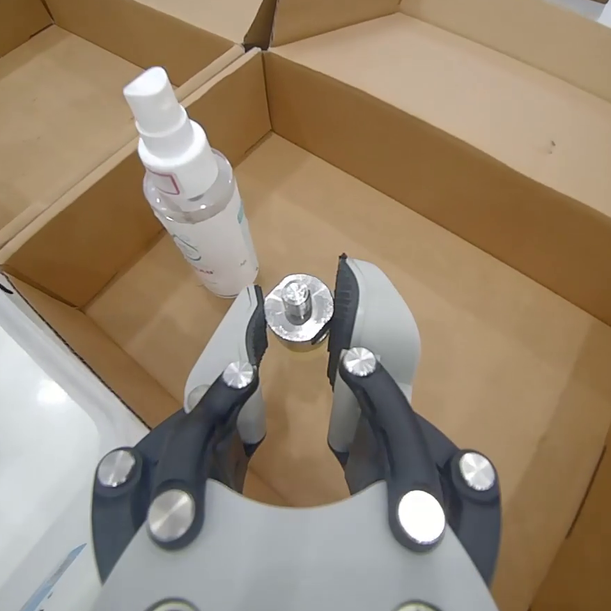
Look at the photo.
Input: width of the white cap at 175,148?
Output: about 0.023 meters
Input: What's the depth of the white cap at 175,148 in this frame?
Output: about 0.118 meters
